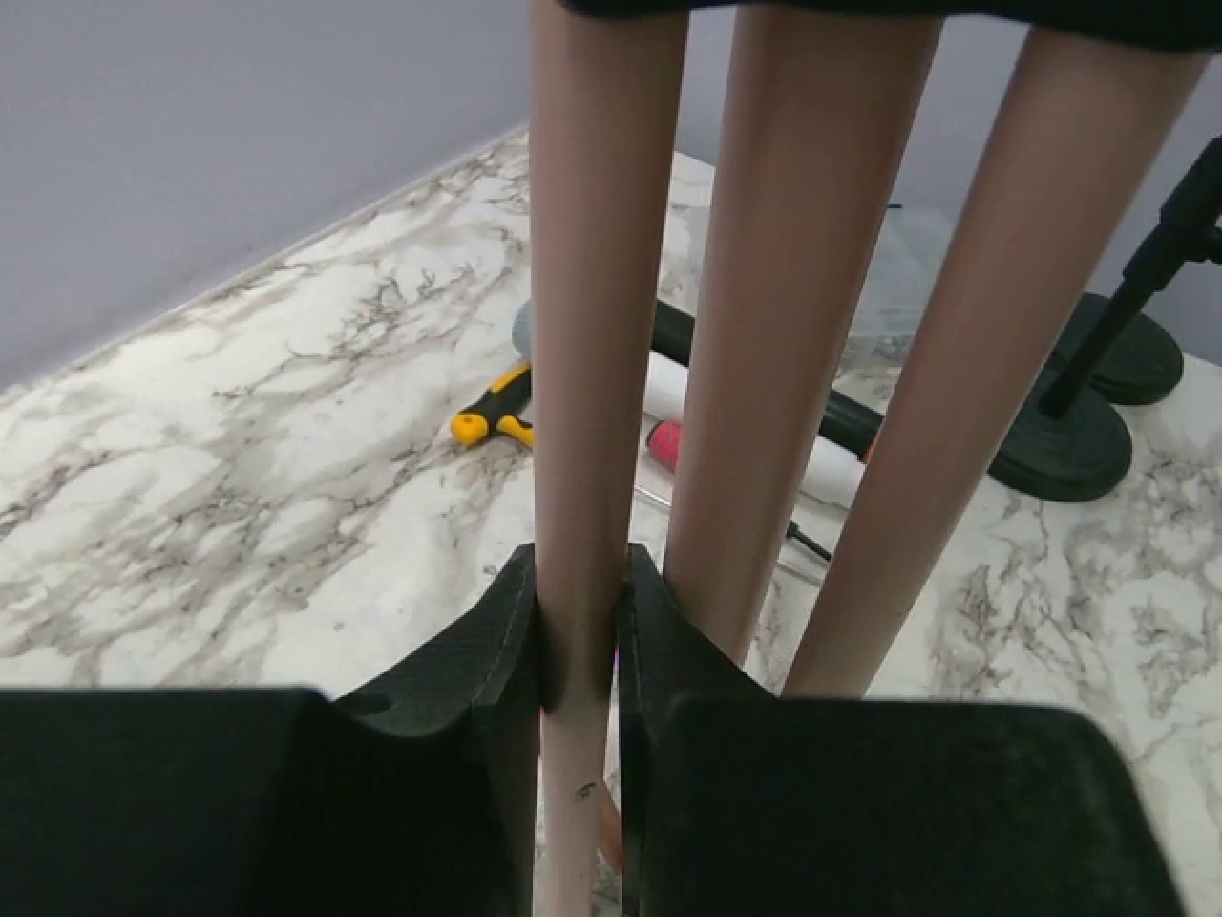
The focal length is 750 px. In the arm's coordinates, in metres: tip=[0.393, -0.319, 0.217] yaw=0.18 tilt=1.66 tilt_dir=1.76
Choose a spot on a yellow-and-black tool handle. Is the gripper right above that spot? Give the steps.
Yellow-and-black tool handle: at (493, 405)
Spot straight below the gripper: (559, 873)
Error right in the image ≈ -0.050 m
Error up in the image ≈ 0.237 m
Image right, in the arm's axes = (cos(yaw), sin(yaw)) = (cos(0.18), sin(0.18)) = (0.984, 0.179)
Image up, in the arm's axes = (-sin(yaw), cos(yaw)) = (-0.179, 0.984)
Move = error right * image right + error up * image up = -0.050 * (0.984, 0.179) + 0.237 * (-0.179, 0.984) = (-0.092, 0.224) m
Goal = tip + move = (0.393, -0.319) + (-0.092, 0.224) = (0.301, -0.095) m
Distance to move = sqrt((-0.092)^2 + 0.224^2) = 0.242 m
Lined up (within 0.02 m)? 0.242 >= 0.02, so no
